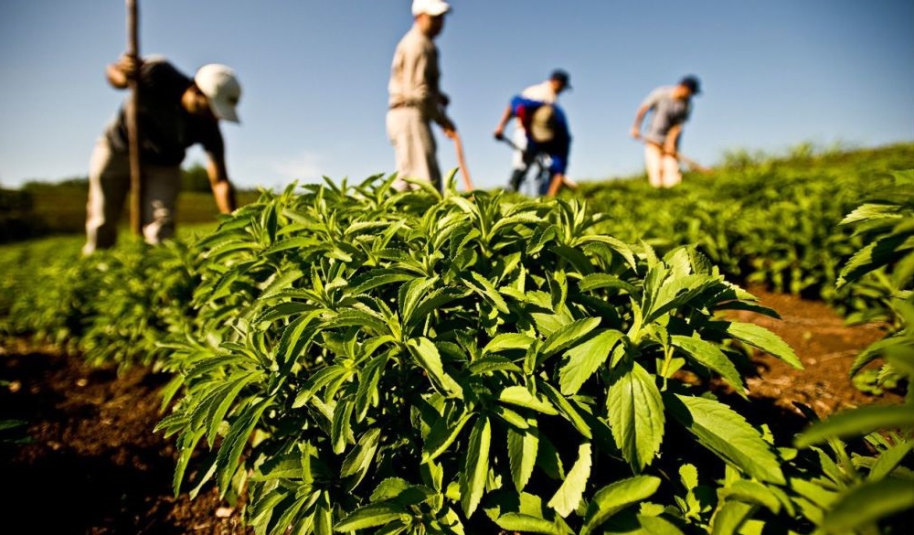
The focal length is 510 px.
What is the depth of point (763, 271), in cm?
198.8
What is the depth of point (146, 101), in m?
2.409
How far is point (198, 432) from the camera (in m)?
0.946
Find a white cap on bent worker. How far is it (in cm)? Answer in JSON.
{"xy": [219, 90], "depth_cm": 236.8}
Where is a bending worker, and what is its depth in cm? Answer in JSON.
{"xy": [159, 146], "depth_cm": 250.0}
